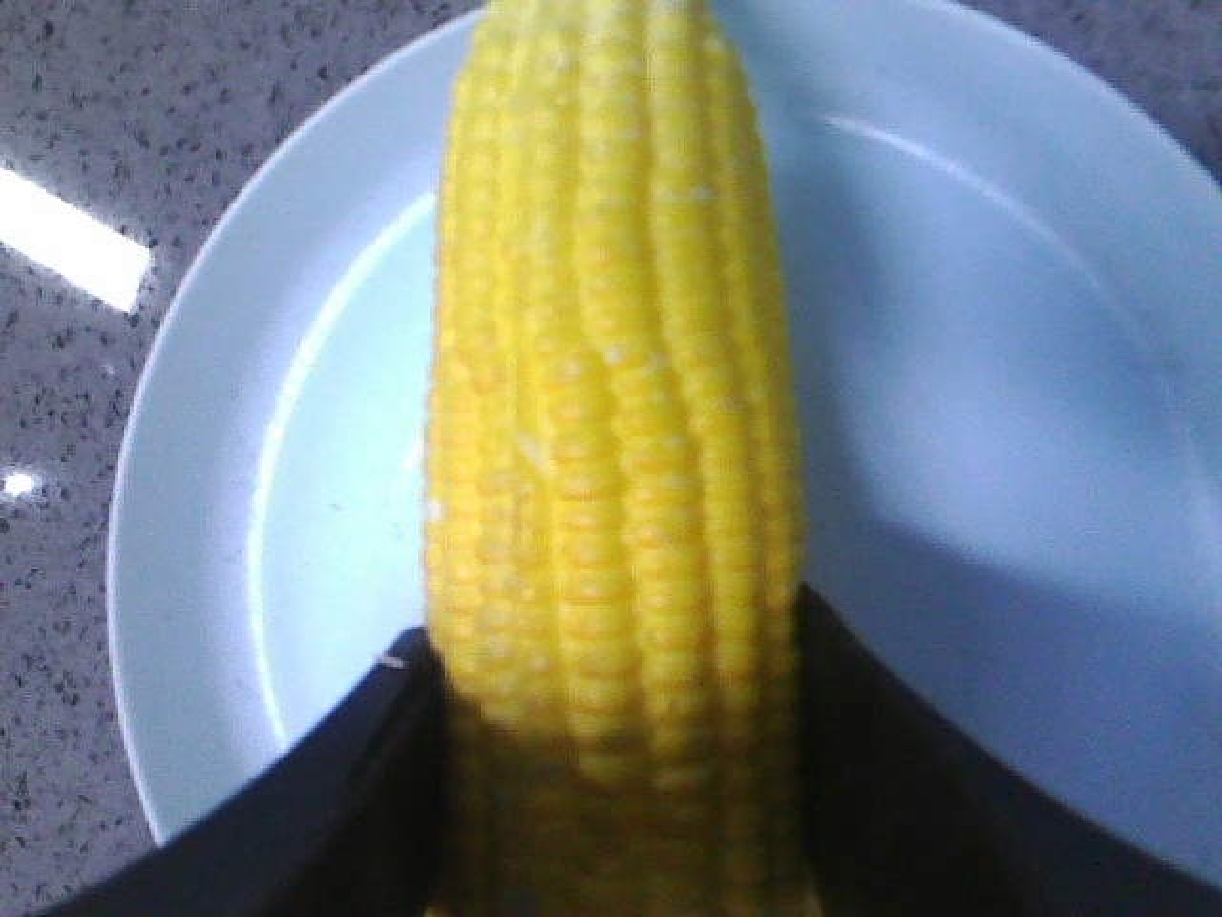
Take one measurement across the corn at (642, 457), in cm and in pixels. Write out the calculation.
Actual size ≈ 4.7 cm
Endpoints: (426, 463), (796, 453)
Apparent size = sqrt((796 - 426)^2 + (463 - 453)^2) = 370 px
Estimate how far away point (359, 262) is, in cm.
16.4
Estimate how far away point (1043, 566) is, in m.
0.138
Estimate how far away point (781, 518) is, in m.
0.110
